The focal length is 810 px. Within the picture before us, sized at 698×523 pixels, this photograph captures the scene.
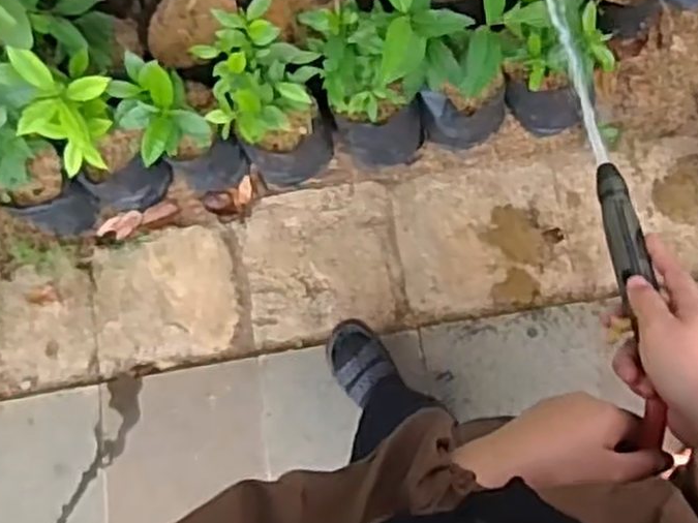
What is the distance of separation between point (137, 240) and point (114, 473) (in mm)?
455

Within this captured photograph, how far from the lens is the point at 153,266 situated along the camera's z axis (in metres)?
1.636

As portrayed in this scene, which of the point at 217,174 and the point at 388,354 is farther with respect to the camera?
the point at 217,174

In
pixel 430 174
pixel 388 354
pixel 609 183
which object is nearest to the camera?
pixel 609 183

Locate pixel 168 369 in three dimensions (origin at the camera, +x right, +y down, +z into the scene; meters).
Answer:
(-0.347, 0.208, 1.595)

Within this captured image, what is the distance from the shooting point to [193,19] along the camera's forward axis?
1.566 meters

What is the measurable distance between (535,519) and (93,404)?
4.359ft

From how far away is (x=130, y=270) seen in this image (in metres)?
1.633

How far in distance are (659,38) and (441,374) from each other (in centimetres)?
78.3

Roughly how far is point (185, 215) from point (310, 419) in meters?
0.490

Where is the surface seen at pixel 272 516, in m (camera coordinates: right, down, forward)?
(-0.039, 0.133, 0.431)

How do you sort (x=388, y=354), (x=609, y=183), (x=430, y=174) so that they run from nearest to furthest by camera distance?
(x=609, y=183) → (x=388, y=354) → (x=430, y=174)

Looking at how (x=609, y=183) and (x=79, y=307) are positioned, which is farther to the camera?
(x=79, y=307)

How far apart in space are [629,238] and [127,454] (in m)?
1.200

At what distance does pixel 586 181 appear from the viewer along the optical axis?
4.865 ft

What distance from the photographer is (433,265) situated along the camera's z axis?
1533 millimetres

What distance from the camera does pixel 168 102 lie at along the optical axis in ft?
4.481

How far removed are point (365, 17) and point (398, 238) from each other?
0.444 m

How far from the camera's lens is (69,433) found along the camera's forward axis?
1549mm

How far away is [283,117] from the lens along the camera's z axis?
1.404m

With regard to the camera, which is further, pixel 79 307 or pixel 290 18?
pixel 79 307

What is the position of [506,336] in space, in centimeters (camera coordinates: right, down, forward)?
(28.8, 13.7, 147.0)

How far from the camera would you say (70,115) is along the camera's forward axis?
4.433ft
